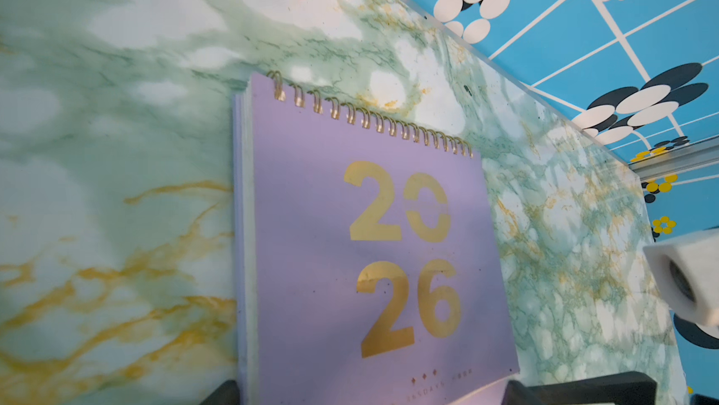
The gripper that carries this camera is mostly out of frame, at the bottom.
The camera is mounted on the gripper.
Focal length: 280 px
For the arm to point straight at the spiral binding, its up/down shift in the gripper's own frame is 7.4 centimeters up.
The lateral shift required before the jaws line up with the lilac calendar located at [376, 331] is 0.5 centimeters right.
